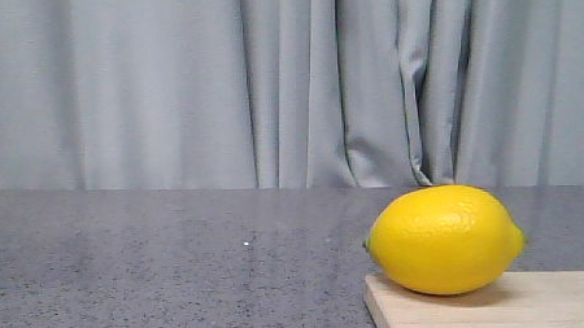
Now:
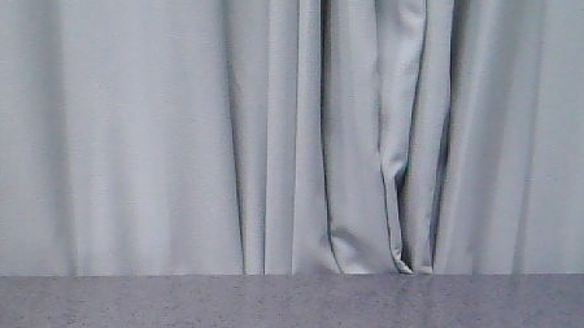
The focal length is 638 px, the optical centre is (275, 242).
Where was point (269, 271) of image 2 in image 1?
[283, 184]
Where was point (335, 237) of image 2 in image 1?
[351, 150]
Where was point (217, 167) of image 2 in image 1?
[228, 71]
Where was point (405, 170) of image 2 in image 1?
[425, 71]
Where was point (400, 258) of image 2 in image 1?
[420, 169]
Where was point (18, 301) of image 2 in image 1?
[25, 206]
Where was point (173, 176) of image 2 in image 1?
[182, 81]
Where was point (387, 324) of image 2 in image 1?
hidden
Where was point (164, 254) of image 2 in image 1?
[174, 166]
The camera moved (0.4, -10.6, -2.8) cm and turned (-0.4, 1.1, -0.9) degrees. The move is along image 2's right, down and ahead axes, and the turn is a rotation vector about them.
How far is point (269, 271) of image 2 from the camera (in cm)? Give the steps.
Match in image 1: (283, 184)
Lens distortion: small
Corrected for the turn = (283, 184) rotated by (0.4, -1.1, 0.9) degrees = (272, 180)
Parallax in y = 180 - 271 = -91 px
Pixels from centre = 180 - 242 = -62 px
Depth = (focal length * move down - pixels from centre * move ahead) / parallax = (638 * (-10.6) - (-62) * (-2.8)) / (-91) = (-6762.8 - 173.6) / (-91) = -6936.4 / (-91) = 76.2 cm
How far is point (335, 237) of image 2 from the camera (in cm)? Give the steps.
Match in image 1: (351, 150)
Lens distortion: small
Corrected for the turn = (351, 150) rotated by (0.4, -1.1, 0.9) degrees = (340, 147)
Parallax in y = 147 - 237 = -90 px
Pixels from centre = 147 - 242 = -95 px
Depth = (focal length * move down - pixels from centre * move ahead) / parallax = (638 * (-10.6) - (-95) * (-2.8)) / (-90) = (-6762.8 - 266) / (-90) = -7028.8 / (-90) = 78.1 cm
